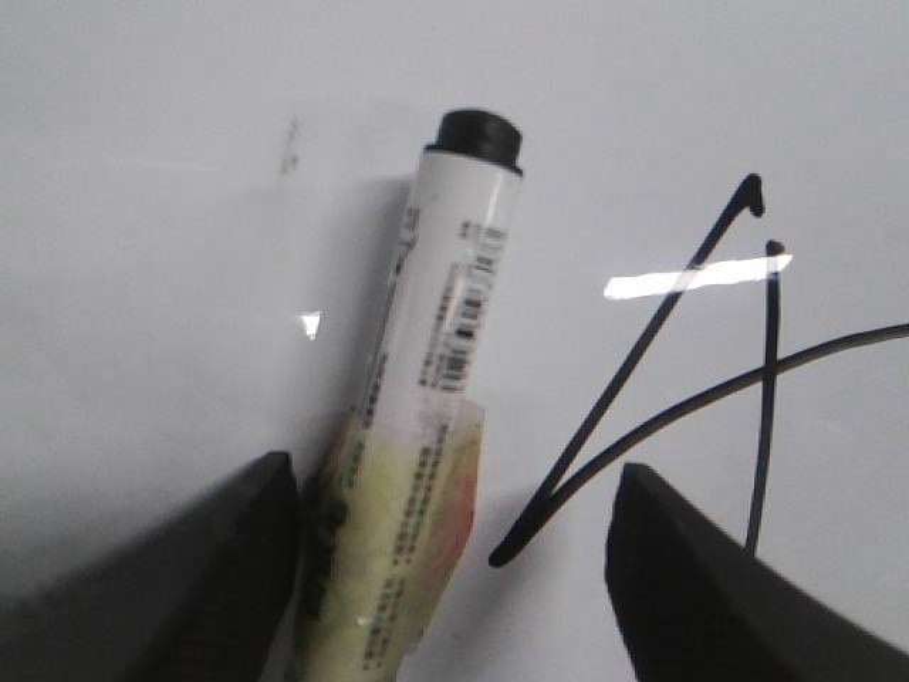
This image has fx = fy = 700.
<question>Work out how the tool tip must move in its own frame to touch the marker at 458,304.
[1] right 0.1 centimeters / down 3.9 centimeters / back 0.6 centimeters [2] right 0.1 centimeters / up 3.9 centimeters / back 0.6 centimeters</question>
<answer>2</answer>
